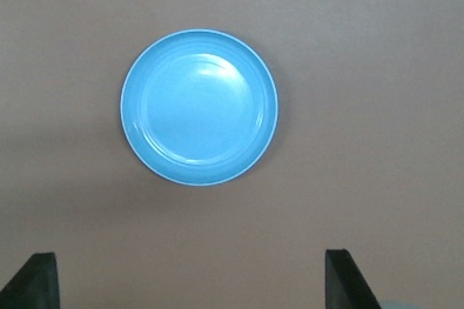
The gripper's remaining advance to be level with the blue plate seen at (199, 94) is 42.6 centimetres.
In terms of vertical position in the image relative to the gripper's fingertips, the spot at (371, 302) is further down.
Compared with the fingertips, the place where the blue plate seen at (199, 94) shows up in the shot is higher.
